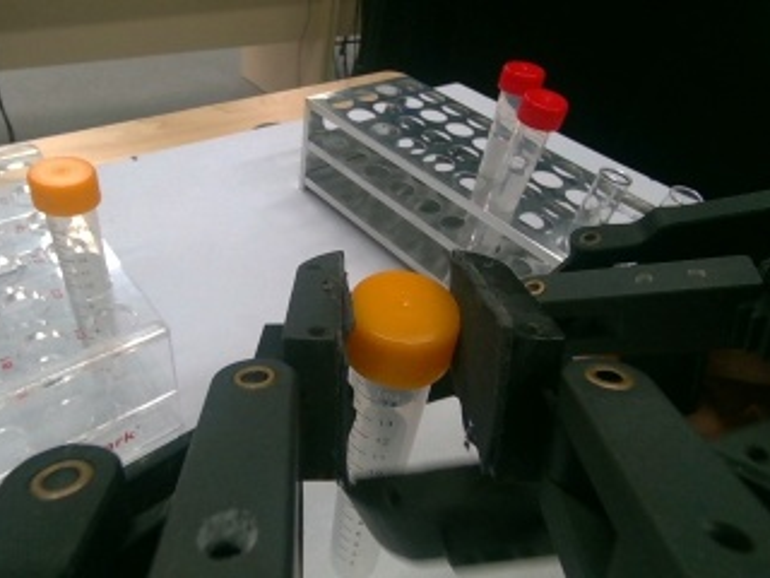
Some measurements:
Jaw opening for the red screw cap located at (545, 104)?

Roughly 1.9 centimeters.

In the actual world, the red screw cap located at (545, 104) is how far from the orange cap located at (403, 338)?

Approximately 19.0 centimeters.

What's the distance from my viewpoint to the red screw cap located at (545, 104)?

Somewhere near 23.6 centimeters.

